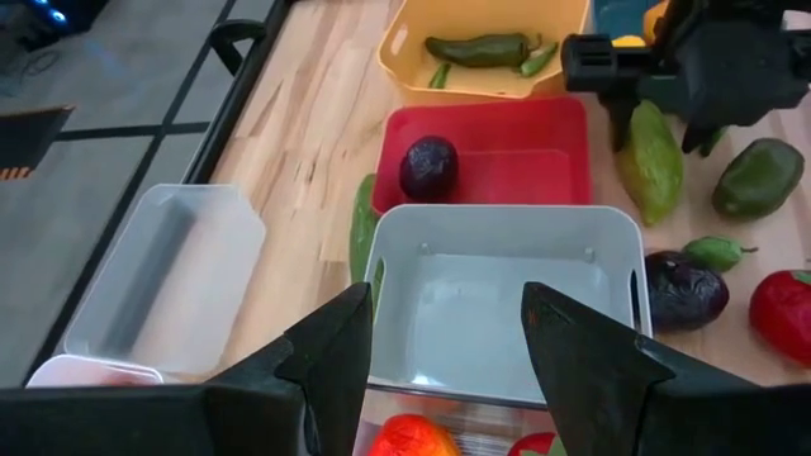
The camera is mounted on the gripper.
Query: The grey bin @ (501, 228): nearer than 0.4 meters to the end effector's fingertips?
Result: Yes.
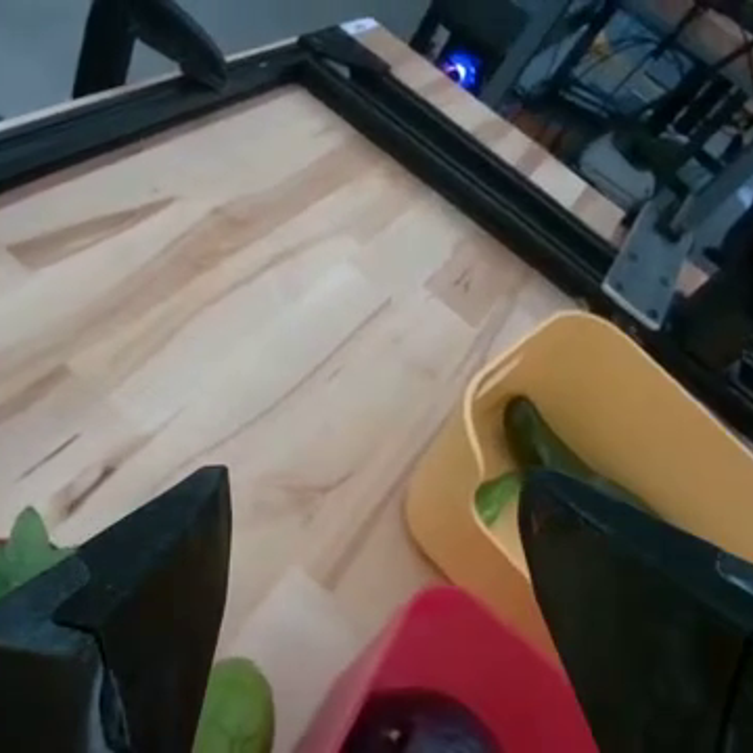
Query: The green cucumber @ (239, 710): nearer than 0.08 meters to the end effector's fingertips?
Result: No.
